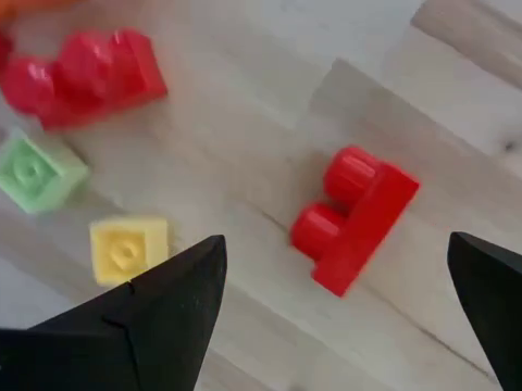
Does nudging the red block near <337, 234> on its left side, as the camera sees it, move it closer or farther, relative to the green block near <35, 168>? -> Farther.
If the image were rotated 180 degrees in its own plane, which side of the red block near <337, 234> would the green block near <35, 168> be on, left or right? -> Right.
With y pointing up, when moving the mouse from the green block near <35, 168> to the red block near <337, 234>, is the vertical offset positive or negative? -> Negative.
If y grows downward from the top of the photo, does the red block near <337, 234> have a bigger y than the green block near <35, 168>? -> Yes.
